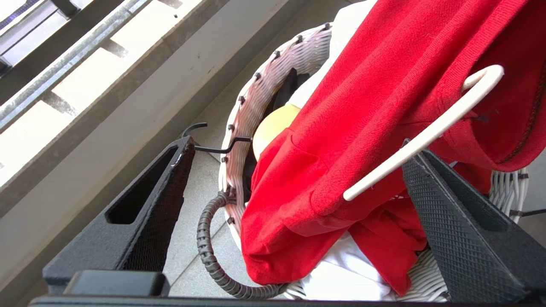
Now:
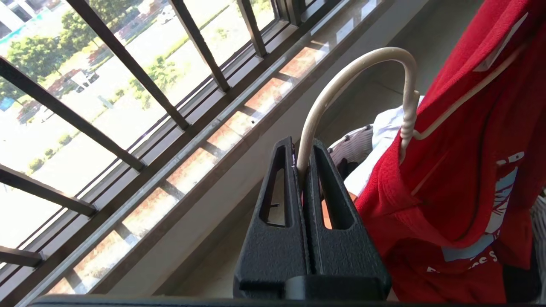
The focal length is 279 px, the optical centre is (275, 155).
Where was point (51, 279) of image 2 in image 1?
out of view
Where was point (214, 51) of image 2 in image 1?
out of view
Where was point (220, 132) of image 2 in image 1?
[129, 27]
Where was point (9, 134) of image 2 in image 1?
out of view
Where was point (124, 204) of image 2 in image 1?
out of view
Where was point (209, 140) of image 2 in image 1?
[113, 37]
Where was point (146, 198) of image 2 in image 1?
[21, 115]
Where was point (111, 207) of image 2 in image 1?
out of view
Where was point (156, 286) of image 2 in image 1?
[60, 225]
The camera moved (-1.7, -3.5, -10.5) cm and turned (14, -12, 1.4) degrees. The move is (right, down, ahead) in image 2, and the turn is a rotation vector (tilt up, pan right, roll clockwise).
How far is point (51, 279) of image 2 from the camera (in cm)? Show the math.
Same point in image 1: out of view, so can't triangulate
Depth by eye ≈ 55.3 cm
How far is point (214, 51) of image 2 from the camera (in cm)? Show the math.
Same point in image 1: out of view, so can't triangulate
Depth by eye ≈ 63.4 cm
